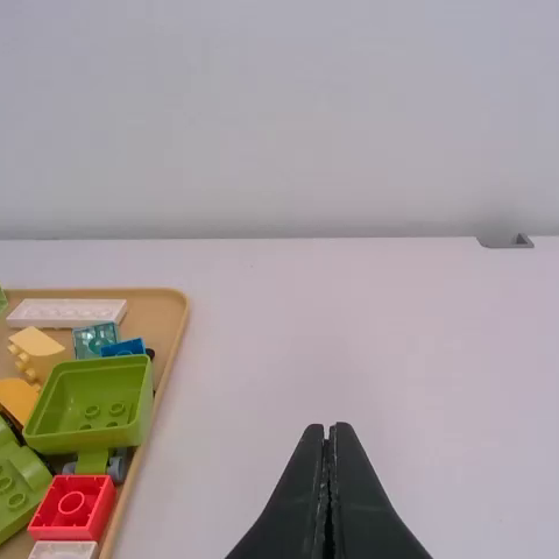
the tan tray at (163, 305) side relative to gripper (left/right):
left
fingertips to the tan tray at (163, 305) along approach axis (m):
0.316
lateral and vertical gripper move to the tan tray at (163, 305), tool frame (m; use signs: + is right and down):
(-0.155, 0.140)
